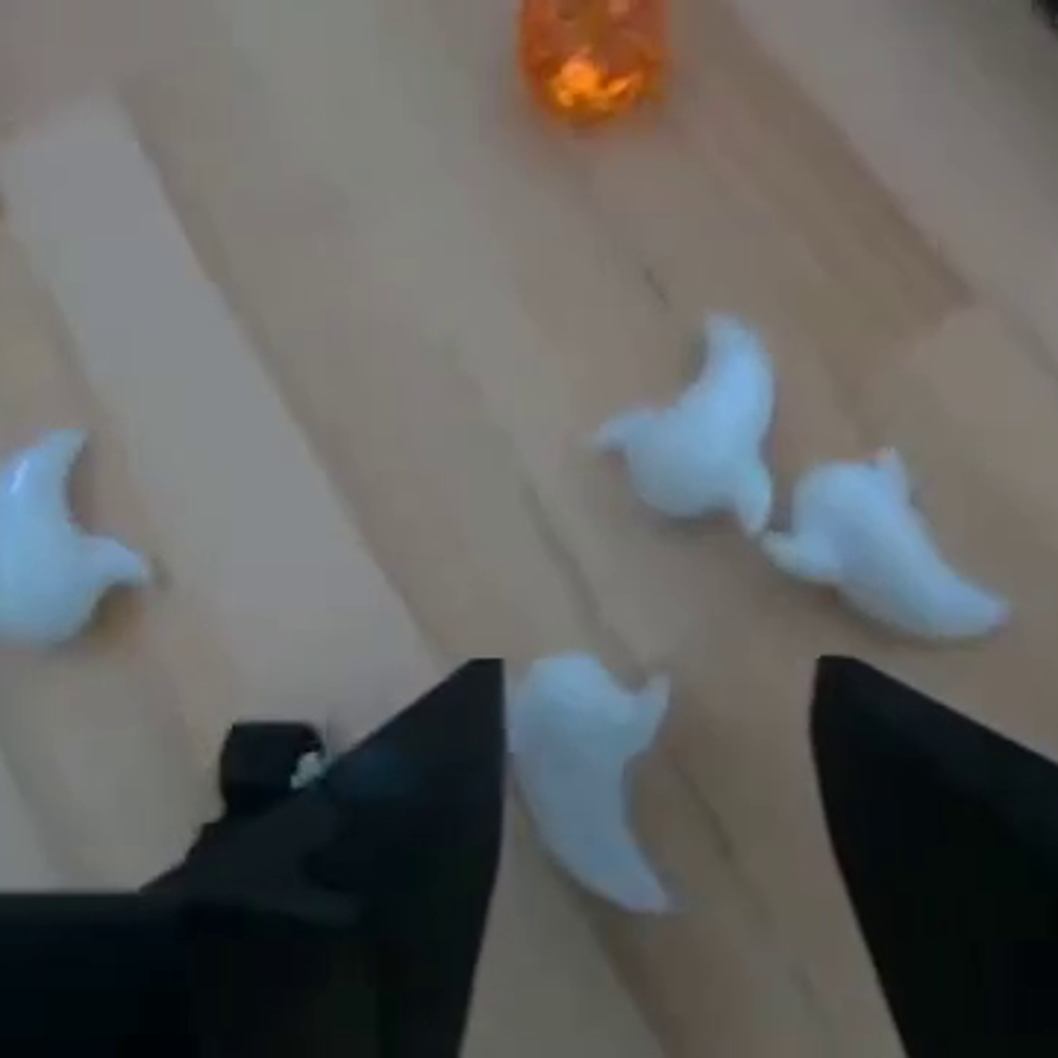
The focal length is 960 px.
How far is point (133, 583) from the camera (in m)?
0.14
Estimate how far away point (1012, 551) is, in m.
0.14
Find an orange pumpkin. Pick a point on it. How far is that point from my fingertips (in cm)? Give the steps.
Where the fingertips would meet: at (662, 695), depth ≈ 10.9 cm
Orange pumpkin: at (592, 60), depth ≈ 15.4 cm
Forward = object depth - fingertip depth = 15.4 - 10.9 = 4.5 cm
Right of the fingertips ≈ -0.7 cm
Down from the fingertips ≈ -9.5 cm
Distance = √(forward² + right² + down²) = √(4.5² + (-0.7)² + (-9.5)²) = 10.5 cm
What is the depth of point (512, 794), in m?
0.13
